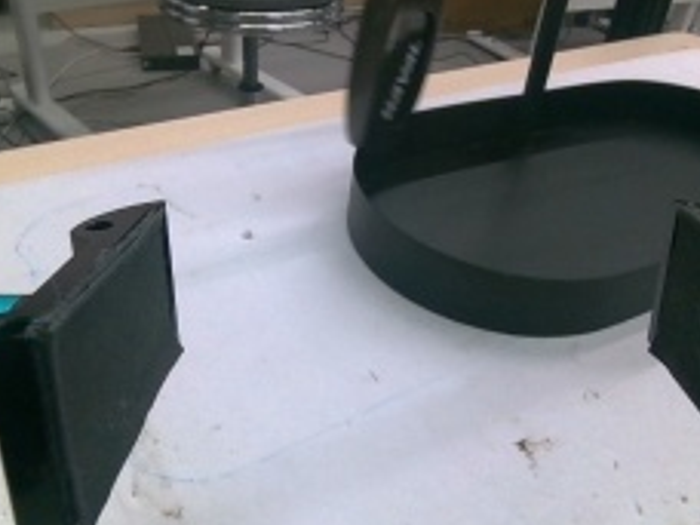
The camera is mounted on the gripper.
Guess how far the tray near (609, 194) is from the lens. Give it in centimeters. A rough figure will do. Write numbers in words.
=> Thirty-seven centimetres.
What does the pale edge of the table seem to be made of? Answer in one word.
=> Wood
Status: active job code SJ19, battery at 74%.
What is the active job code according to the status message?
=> SJ19
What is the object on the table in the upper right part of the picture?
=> It is a black tray with rounded ends and a raised rim.
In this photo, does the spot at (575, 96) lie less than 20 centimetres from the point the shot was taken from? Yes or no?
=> No.
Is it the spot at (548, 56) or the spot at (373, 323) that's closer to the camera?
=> The spot at (373, 323).
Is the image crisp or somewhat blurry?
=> Somewhat blurry
